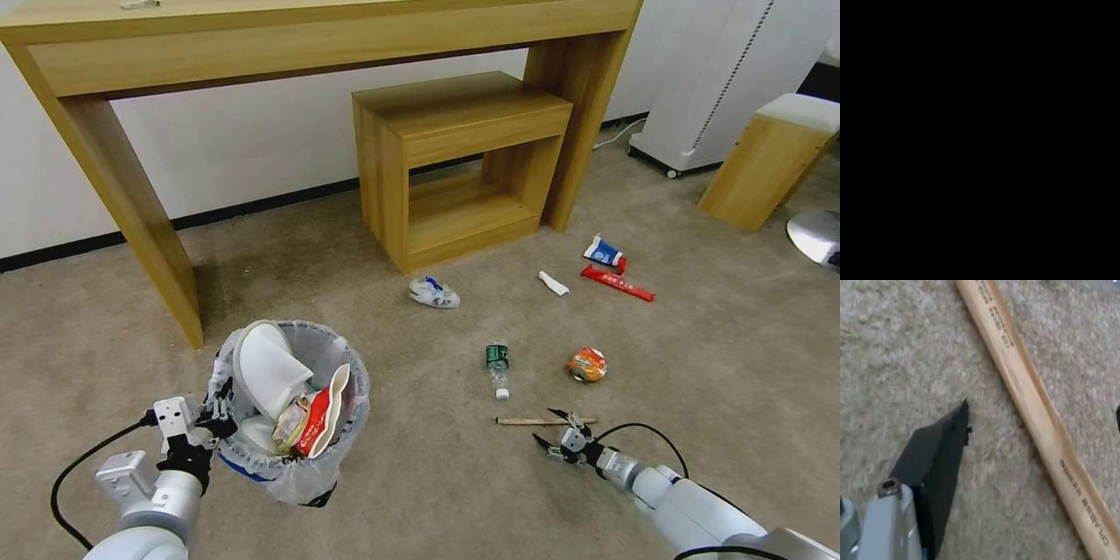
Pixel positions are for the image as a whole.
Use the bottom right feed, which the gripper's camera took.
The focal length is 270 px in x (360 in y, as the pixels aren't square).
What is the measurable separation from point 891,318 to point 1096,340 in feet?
0.48

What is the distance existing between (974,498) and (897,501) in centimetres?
5.2

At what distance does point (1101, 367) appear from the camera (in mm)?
194

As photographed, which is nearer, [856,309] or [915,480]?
[915,480]

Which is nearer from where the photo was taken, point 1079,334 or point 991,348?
point 991,348

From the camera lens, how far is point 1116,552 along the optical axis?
12.7cm

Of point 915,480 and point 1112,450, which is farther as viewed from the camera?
point 1112,450

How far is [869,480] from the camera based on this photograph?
0.364 feet

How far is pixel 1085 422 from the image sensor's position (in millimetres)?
167

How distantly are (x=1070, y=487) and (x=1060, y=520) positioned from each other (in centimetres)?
1.5

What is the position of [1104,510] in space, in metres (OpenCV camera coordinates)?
(0.063, 0.035, 0.133)

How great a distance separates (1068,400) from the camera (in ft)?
0.55

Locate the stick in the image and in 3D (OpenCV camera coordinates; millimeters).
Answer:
(1039, 414), at (31, -2, 141)

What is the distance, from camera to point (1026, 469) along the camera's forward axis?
14.1cm

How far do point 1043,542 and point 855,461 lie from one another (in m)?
0.09

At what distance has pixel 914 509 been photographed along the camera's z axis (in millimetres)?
82

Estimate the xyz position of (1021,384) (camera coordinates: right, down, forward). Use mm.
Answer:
(22, -14, 144)

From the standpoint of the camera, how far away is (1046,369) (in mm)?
170
